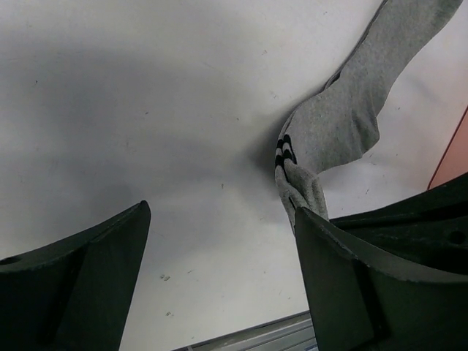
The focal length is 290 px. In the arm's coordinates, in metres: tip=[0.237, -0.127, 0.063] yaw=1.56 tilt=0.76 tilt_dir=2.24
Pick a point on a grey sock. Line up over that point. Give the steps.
Grey sock: at (330, 129)
Going straight down, the gripper lands at: (174, 174)
Error right in the picture ≈ 0.151 m
Error up in the picture ≈ 0.010 m
Picture right, in the arm's axes = (cos(yaw), sin(yaw)) = (cos(1.56), sin(1.56)) = (0.011, 1.000)
Picture up, in the arm's axes = (-sin(yaw), cos(yaw)) = (-1.000, 0.011)
Move = error right × picture right + error up × picture up = 0.151 × (0.011, 1.000) + 0.010 × (-1.000, 0.011) = (-0.008, 0.151) m
Goal = tip + move = (0.237, -0.127) + (-0.008, 0.151) = (0.229, 0.024) m
Distance to move = √((-0.008)² + 0.151²) = 0.151 m
Already lined up (within 0.02 m)? 0.151 ≥ 0.02, so no
